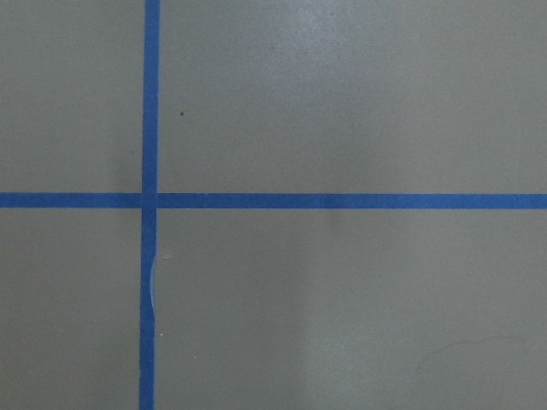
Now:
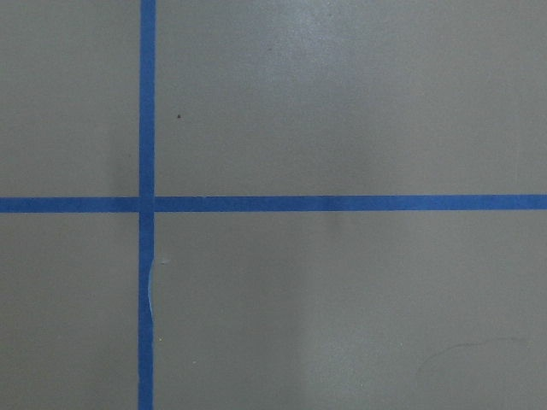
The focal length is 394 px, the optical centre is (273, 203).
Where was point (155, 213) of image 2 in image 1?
[158, 210]
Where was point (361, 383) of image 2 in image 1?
[361, 380]
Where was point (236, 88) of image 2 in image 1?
[239, 86]
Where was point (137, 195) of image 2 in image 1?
[139, 191]
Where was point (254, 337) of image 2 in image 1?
[254, 333]
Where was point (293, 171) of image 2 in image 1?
[295, 168]
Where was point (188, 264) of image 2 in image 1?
[190, 260]
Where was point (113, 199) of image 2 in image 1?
[116, 195]
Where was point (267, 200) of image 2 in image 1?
[268, 197]
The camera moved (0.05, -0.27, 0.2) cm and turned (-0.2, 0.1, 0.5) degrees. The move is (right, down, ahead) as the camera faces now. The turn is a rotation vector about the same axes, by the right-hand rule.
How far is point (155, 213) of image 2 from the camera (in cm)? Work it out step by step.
In image 1: (158, 210)
Lens distortion: small
Corrected for the turn = (158, 210) rotated by (0.2, -0.1, -0.5) degrees = (157, 210)
Parallax in y = 210 - 213 = -3 px, too small to triangulate
Depth by eye ~ 26.2 cm
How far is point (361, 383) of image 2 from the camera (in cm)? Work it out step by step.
In image 1: (361, 380)
Lens distortion: small
Corrected for the turn = (361, 380) rotated by (0.2, -0.1, -0.5) degrees = (362, 378)
Parallax in y = 378 - 383 = -5 px, too small to triangulate
Depth by eye ~ 26.4 cm
